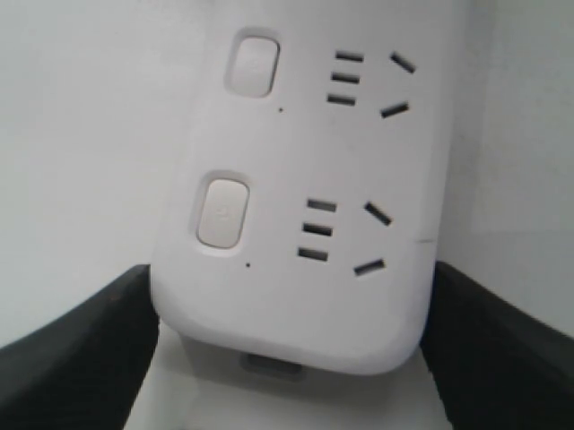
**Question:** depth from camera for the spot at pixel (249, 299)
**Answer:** 10.2cm

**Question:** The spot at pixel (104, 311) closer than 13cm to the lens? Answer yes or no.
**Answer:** Yes

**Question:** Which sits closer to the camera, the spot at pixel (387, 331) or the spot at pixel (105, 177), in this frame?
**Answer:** The spot at pixel (387, 331)

